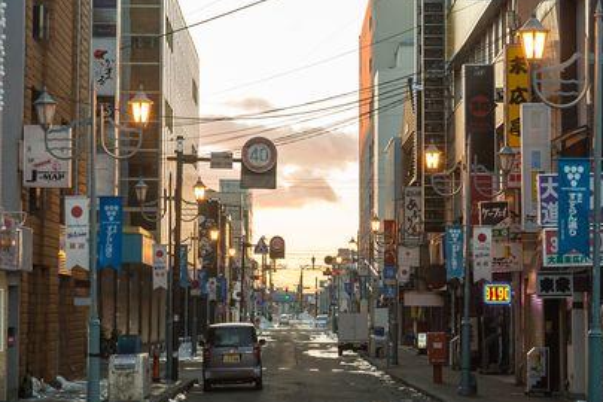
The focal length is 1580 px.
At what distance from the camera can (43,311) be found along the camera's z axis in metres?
42.9

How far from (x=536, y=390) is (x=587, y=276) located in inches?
193

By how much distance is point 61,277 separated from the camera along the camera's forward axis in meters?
47.6

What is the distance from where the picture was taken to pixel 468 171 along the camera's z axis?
50.5 meters

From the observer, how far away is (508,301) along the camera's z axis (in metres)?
55.1

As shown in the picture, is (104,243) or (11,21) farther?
(104,243)

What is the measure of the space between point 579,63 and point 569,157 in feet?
8.60

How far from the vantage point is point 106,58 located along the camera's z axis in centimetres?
5636

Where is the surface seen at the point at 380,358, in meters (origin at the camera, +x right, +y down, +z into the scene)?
(3.96, 7.90, 80.28)

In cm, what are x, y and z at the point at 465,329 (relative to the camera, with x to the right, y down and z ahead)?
(457, 358, 4451)

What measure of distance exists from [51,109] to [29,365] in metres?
7.40

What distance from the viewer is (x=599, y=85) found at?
27046mm

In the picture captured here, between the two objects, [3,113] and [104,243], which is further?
[104,243]

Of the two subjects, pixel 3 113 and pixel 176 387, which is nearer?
pixel 3 113

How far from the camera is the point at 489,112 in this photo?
5930cm

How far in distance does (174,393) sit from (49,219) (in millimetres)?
5983

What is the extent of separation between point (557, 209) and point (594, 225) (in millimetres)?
8873

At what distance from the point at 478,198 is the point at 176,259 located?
12.9 metres

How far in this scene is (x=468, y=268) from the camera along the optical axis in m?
47.4

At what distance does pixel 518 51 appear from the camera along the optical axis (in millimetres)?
46565

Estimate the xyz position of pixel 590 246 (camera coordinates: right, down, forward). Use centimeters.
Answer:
(637, 99, 3516)
